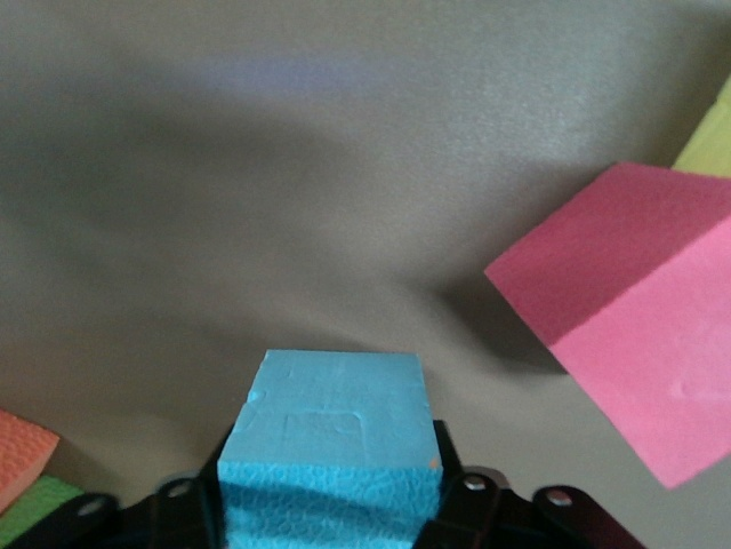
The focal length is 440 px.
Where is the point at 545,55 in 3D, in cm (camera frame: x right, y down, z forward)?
(5.7, -7.1, 14.0)

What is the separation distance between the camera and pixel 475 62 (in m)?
0.141

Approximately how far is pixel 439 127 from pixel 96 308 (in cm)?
14.1

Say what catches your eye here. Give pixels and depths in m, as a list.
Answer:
- held block (326, 446): 0.121 m

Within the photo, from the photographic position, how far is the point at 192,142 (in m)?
0.148

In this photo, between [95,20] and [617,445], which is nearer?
[95,20]

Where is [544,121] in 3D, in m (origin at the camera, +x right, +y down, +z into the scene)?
(0.059, -0.051, 0.146)

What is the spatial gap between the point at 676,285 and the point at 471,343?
0.262 ft

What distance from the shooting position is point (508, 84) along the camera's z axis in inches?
5.63

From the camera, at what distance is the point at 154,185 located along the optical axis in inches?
5.97

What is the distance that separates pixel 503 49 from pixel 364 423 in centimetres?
12.4

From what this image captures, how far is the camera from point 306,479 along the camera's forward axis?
0.379 feet

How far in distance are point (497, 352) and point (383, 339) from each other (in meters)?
0.045

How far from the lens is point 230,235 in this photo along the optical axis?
15.7 cm

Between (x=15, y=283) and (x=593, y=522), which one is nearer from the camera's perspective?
(x=593, y=522)

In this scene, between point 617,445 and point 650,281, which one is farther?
point 617,445

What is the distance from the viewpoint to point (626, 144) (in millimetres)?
148

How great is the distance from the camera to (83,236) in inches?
6.16
